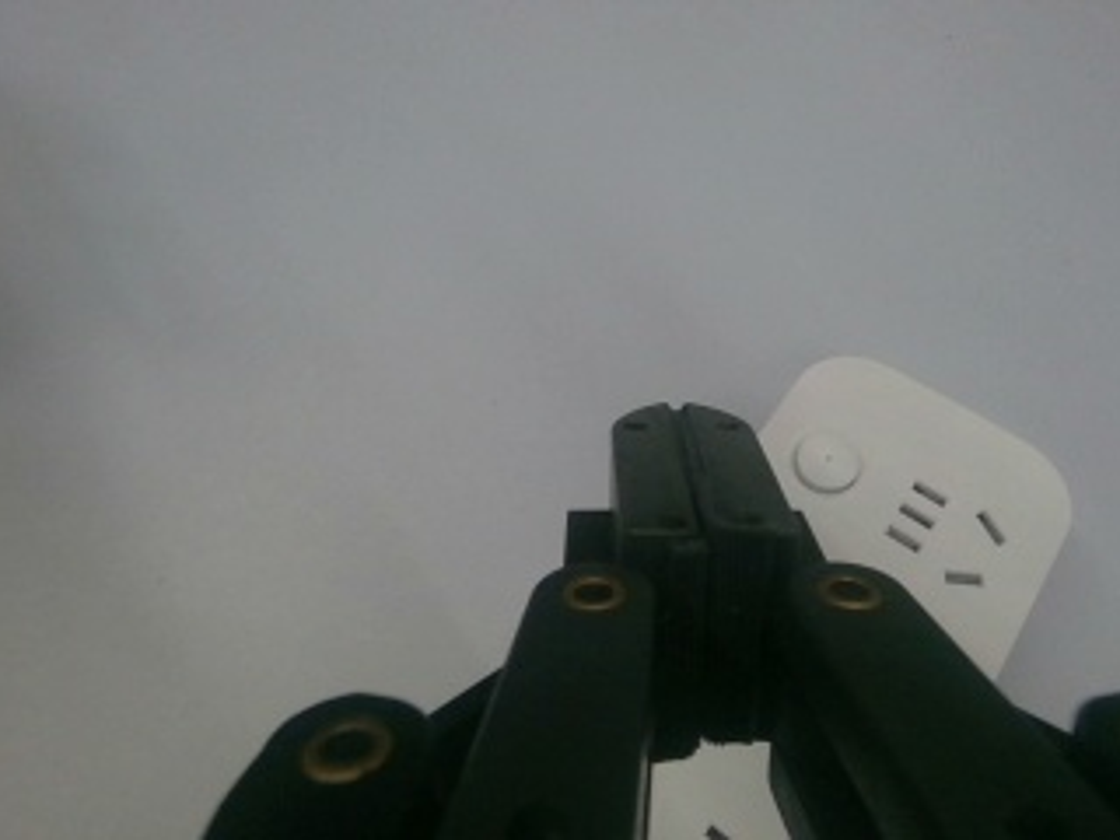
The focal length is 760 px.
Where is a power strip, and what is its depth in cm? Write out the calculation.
Pixel: (943, 509)
Edges: (788, 397), (1042, 583)
Span in the image = √((1042 - 788)² + (583 - 397)²) = 315 px
Actual span ≈ 6.6 cm
Depth = focal length · actual span / span in the image = 760 · 6.6 / 315 = 15.9 cm
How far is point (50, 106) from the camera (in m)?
0.283
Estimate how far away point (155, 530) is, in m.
0.206
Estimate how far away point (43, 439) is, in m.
0.219
